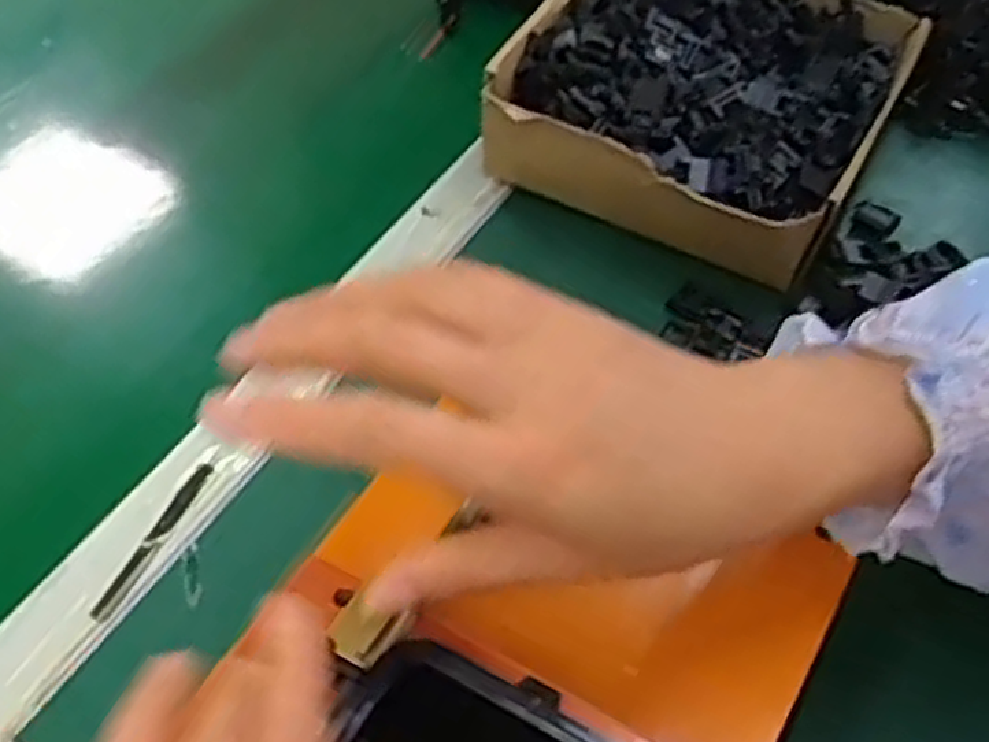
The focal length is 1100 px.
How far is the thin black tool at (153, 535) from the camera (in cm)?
50.2
